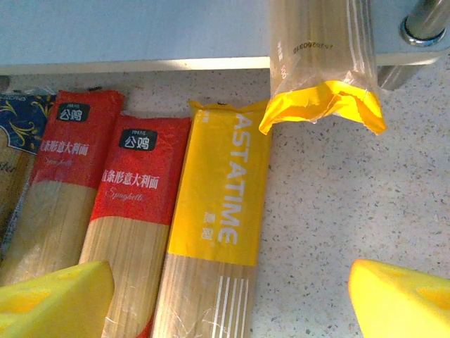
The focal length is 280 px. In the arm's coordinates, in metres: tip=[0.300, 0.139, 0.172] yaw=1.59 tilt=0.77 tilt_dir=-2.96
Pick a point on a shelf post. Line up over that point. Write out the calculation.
Shelf post: at (425, 21)
Where the gripper would land: (258, 263)
Offset right in the image ≈ 0.128 m
Offset up in the image ≈ 0.161 m
Image right, in the arm's axes = (cos(yaw), sin(yaw)) = (cos(1.59), sin(1.59)) = (-0.019, 1.000)
Image up, in the arm's axes = (-sin(yaw), cos(yaw)) = (-1.000, -0.019)
Move = offset right × image right + offset up × image up = 0.128 × (-0.019, 1.000) + 0.161 × (-1.000, -0.019) = (-0.163, 0.125) m
Target = tip + move = (0.300, 0.139) + (-0.163, 0.125) = (0.137, 0.264) m
Distance to move = √((-0.163)² + 0.125²) = 0.205 m
Lined up before the move (within 0.02 m)? 0.205 ≥ 0.02, so no
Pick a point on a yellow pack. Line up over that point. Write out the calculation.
Yellow pack: at (217, 204)
Where the gripper would land: (258, 263)
Offset right in the image ≈ -0.031 m
Offset up in the image ≈ 0.048 m
Image right, in the arm's axes = (cos(yaw), sin(yaw)) = (cos(1.59), sin(1.59)) = (-0.019, 1.000)
Image up, in the arm's axes = (-sin(yaw), cos(yaw)) = (-1.000, -0.019)
Move = offset right × image right + offset up × image up = -0.031 × (-0.019, 1.000) + 0.048 × (-1.000, -0.019) = (-0.047, -0.032) m
Target = tip + move = (0.300, 0.139) + (-0.047, -0.032) = (0.253, 0.107) m
Distance to move = √((-0.047)² + (-0.032)²) = 0.057 m
Lined up before the move (within 0.02 m)? 0.057 ≥ 0.02, so no
